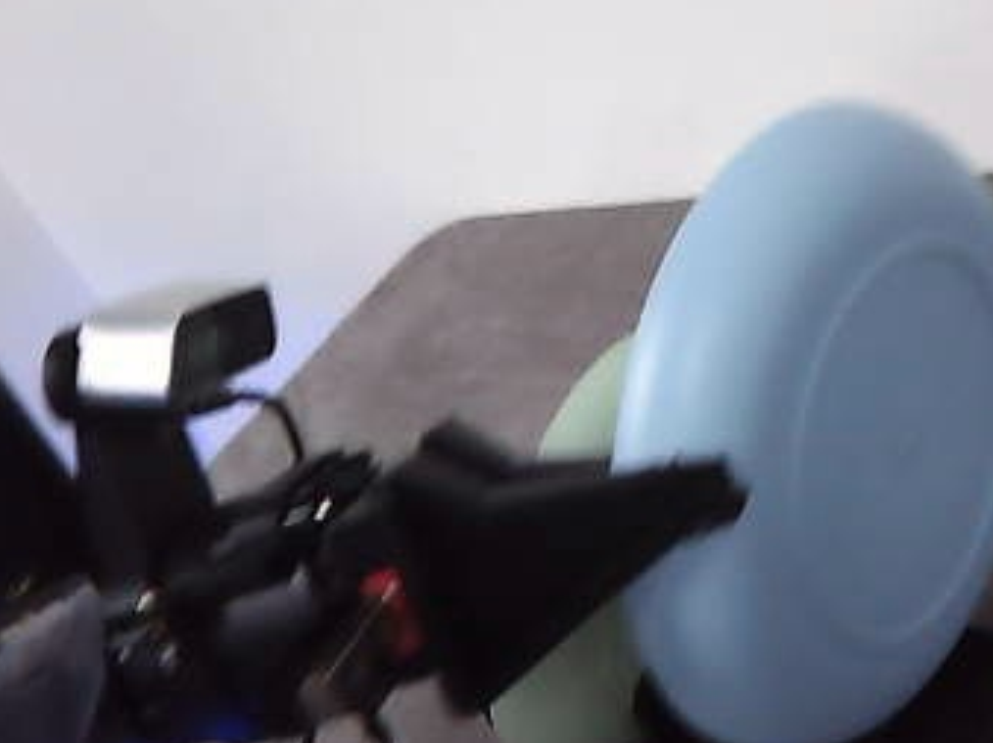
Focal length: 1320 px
Q1. Along the gripper's axis, how far is the blue plate @ 835,315 ahead of the jaws?
A1. 21.9 cm

Q2. Relative to my gripper, is the blue plate @ 835,315 on the left or the right?
A2. Right

